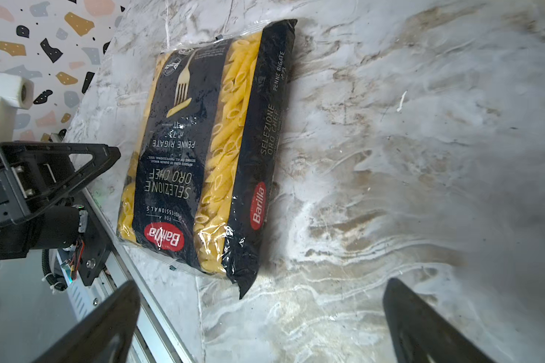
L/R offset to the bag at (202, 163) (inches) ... 2 left
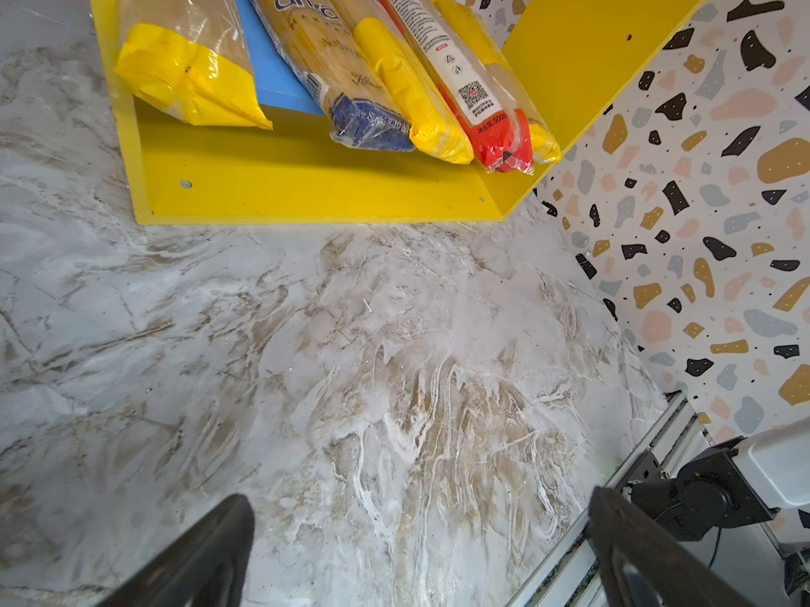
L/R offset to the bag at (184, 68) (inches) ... 5 left
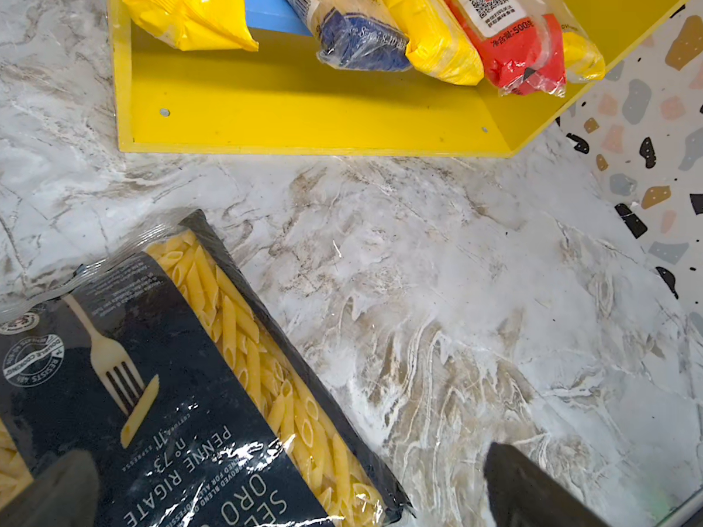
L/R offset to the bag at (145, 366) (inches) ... 3 left
